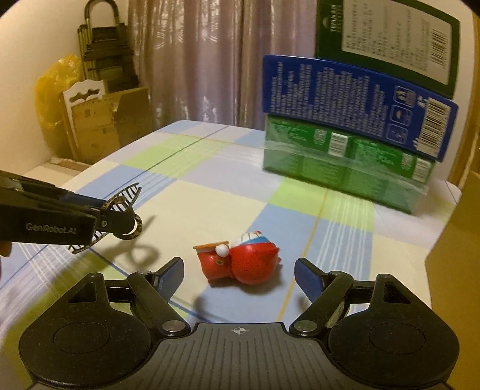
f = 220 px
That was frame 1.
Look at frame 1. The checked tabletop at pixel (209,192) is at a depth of 31.8 cm.
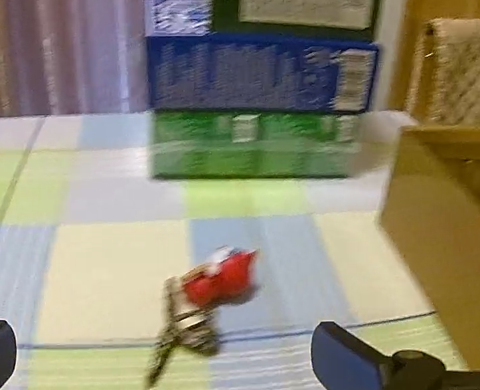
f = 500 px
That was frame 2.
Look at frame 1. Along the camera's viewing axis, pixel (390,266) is 20.6 cm out.
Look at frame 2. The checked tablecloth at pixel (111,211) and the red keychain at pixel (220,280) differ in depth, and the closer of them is the red keychain.
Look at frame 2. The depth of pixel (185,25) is 55.6 cm.
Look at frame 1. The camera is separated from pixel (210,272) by 18.3 cm.
